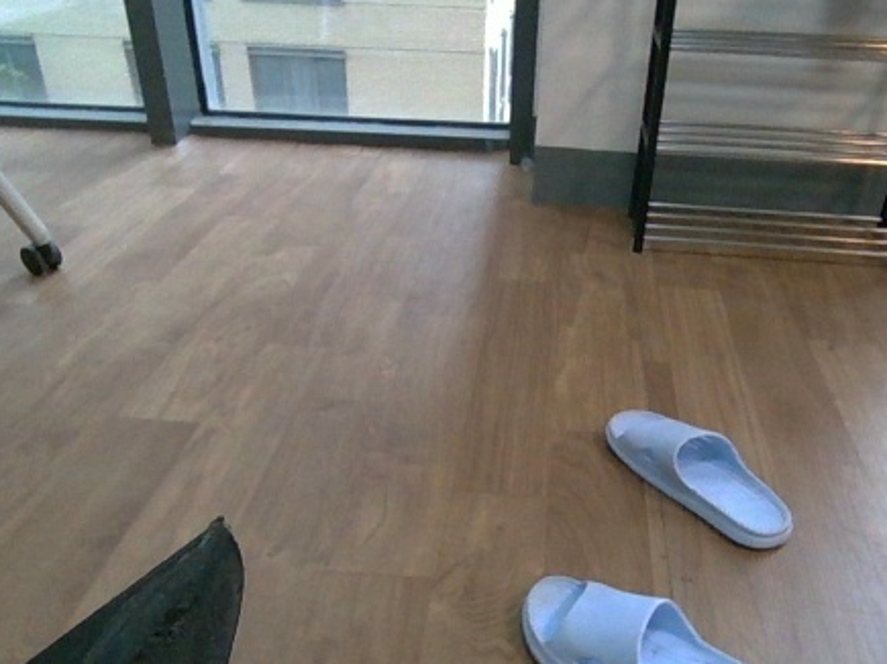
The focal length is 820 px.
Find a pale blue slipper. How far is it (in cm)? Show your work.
Pixel: (690, 463)
Endpoints: (621, 414), (790, 532)
Span in pixels = √((790 − 621)² + (532 − 414)²) = 206 px
Actual span ≈ 22.6 cm
Distance from the camera = focal length × actual span ÷ span in pixels = 820 × 22.6 ÷ 206 = 90.0 cm
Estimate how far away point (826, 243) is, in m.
1.457
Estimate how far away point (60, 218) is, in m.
1.496
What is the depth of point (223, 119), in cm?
190.4
